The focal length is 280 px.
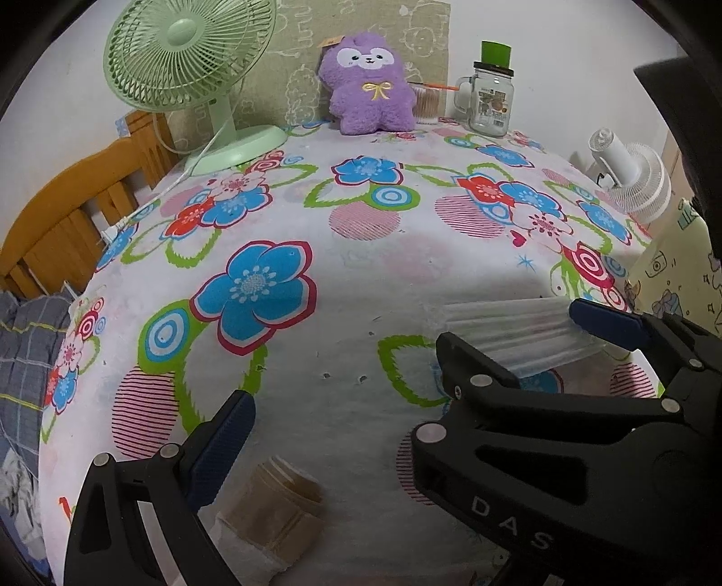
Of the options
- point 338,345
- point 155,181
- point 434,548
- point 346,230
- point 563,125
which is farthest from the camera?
point 563,125

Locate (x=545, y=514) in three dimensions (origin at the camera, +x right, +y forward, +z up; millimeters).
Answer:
(33, 33, -37)

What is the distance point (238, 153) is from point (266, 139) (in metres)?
0.050

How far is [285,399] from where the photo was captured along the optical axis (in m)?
0.119

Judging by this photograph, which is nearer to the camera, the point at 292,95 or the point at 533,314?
the point at 533,314

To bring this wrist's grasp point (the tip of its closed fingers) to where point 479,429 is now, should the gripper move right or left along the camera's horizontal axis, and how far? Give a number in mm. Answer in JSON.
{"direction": "right", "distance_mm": 31}

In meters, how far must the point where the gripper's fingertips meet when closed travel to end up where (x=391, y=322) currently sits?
0.037

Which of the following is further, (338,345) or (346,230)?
(346,230)

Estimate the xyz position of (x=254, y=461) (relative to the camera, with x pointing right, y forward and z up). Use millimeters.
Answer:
(-47, 101, -63)

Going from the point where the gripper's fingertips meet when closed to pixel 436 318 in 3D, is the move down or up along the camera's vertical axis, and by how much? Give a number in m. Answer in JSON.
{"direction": "up", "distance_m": 0.033}

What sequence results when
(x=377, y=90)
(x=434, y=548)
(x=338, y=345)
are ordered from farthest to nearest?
(x=377, y=90)
(x=338, y=345)
(x=434, y=548)

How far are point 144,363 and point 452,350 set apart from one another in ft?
0.561

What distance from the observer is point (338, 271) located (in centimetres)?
16.8

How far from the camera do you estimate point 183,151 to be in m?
0.397

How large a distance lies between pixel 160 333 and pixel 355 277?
131 millimetres

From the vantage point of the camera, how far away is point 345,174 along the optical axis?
10.11 inches

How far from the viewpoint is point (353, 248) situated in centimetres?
18.1

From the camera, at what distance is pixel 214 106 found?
0.895 ft

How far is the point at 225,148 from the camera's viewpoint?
0.310m

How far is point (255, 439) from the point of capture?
0.107 metres

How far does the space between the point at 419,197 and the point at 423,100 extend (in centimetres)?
31.2

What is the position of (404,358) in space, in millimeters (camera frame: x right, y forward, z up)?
(19, 131, -21)

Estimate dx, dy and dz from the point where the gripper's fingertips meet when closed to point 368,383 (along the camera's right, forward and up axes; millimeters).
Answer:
(2, -7, 4)

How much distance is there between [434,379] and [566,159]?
2.829ft

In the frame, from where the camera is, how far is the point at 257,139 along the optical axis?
32.2 centimetres

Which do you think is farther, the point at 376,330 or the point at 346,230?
the point at 346,230

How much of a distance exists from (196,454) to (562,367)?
16.8 cm
